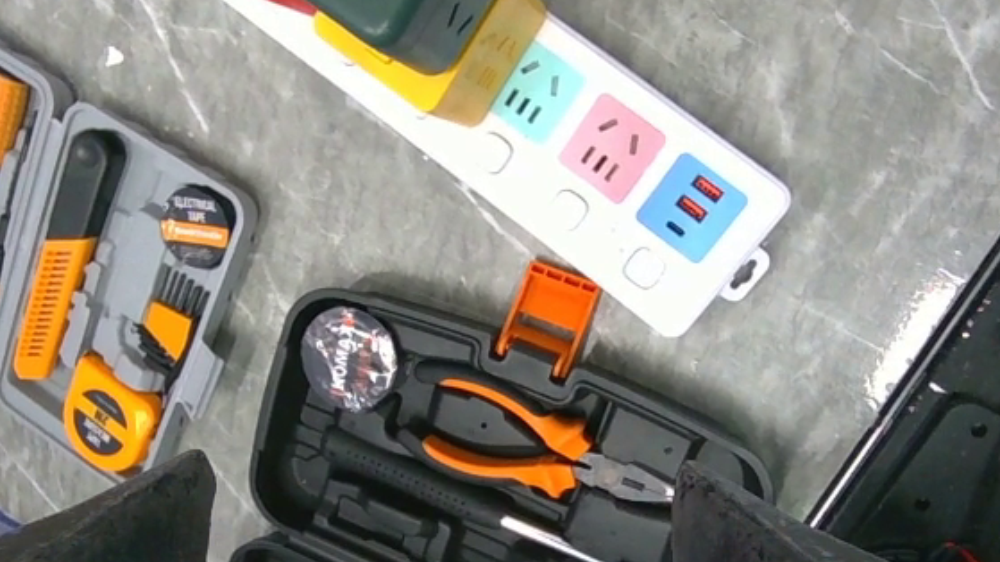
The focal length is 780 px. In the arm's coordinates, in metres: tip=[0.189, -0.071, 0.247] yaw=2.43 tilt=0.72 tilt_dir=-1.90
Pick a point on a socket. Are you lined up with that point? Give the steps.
Socket: at (616, 145)
Going straight down, the gripper lands at: (620, 311)
Gap right in the image ≈ 0.001 m
Gap up in the image ≈ 0.074 m
Image right, in the arm's axes = (cos(yaw), sin(yaw)) = (cos(2.43), sin(2.43)) = (-0.757, 0.653)
Image up, in the arm's axes = (-sin(yaw), cos(yaw)) = (-0.653, -0.757)
Move = gap right × image right + gap up × image up = 0.001 × (-0.757, 0.653) + 0.074 × (-0.653, -0.757) = (-0.049, -0.055) m
Target = tip + move = (0.189, -0.071) + (-0.049, -0.055) = (0.140, -0.126) m
Distance to move = √((-0.049)² + (-0.055)²) = 0.074 m
Lined up (within 0.02 m)? 0.074 ≥ 0.02, so no
